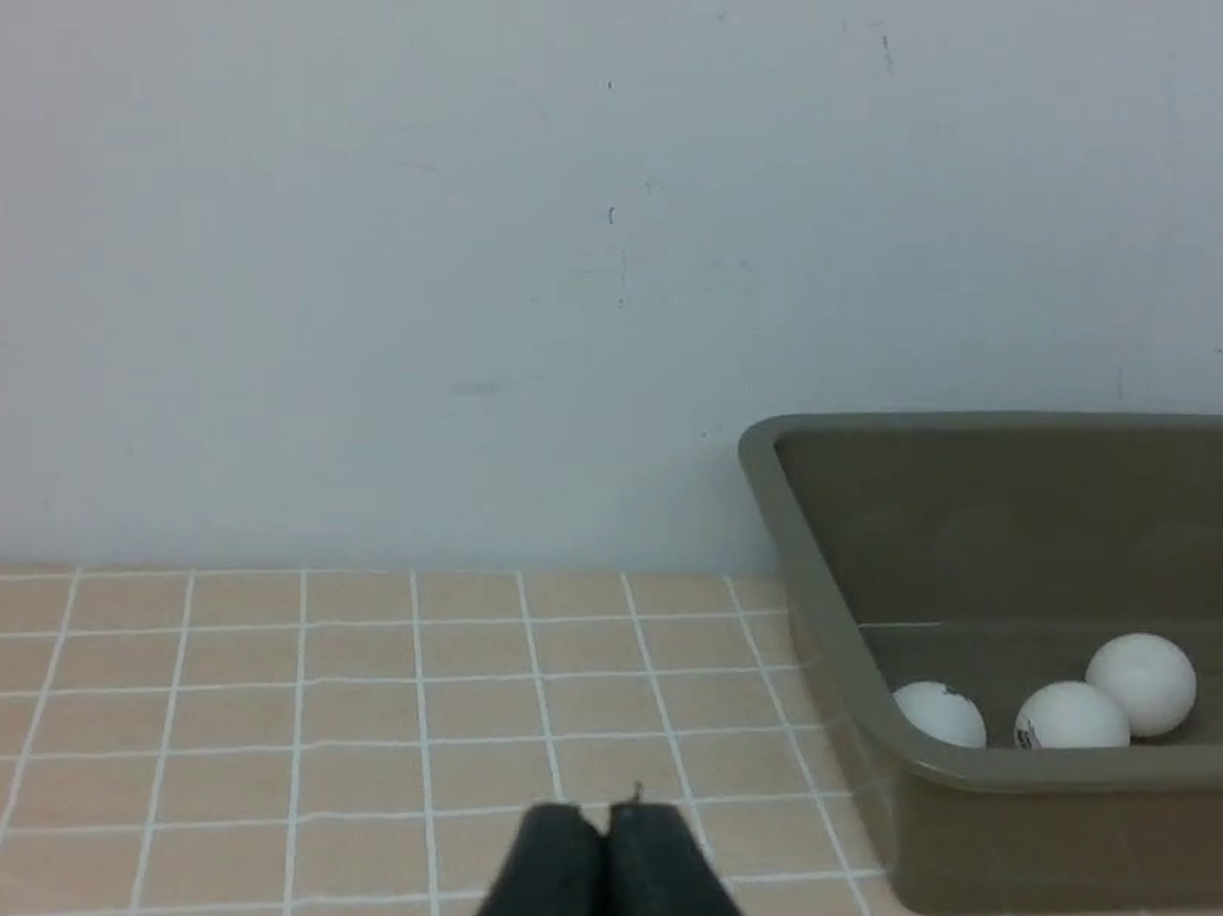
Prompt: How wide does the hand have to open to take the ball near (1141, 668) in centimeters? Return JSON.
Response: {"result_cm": 4.0}

